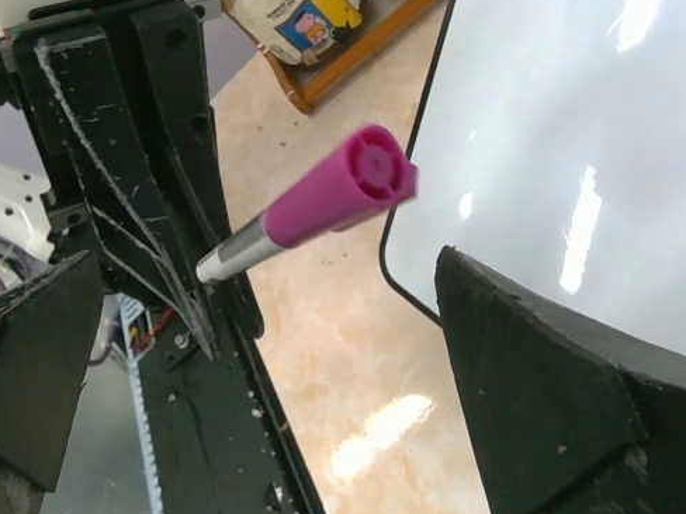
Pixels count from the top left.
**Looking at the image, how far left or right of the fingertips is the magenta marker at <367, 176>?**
It's 0.015 meters to the right.

